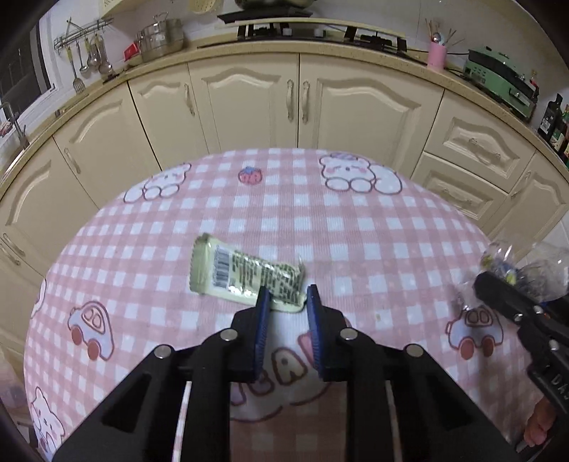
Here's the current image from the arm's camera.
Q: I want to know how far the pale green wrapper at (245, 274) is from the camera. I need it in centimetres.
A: 12.8 centimetres.
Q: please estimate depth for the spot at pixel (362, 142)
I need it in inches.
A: 23.8 inches.
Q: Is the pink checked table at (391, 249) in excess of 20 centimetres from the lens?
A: No.
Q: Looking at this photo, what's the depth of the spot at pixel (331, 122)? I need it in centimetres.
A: 58.6 centimetres.
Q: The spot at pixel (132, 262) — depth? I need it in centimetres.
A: 14.1 centimetres.
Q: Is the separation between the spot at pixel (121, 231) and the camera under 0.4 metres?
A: Yes.
